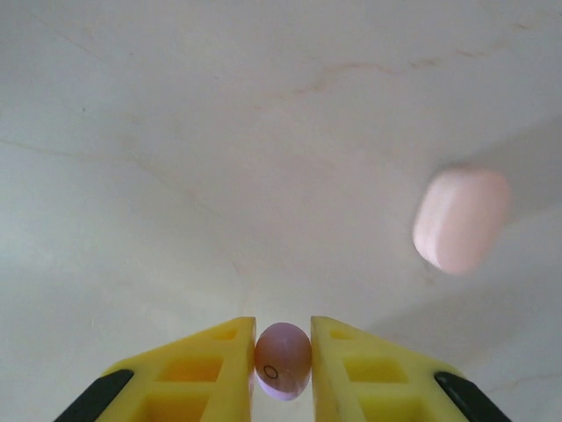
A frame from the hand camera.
If the robot kept only the right half of the image, would the pink case at [461, 220] still be visible?
yes
Swinging the camera to the right, is the pink case at [461, 220] lost from view later or earlier than the middle of the current shot?
later
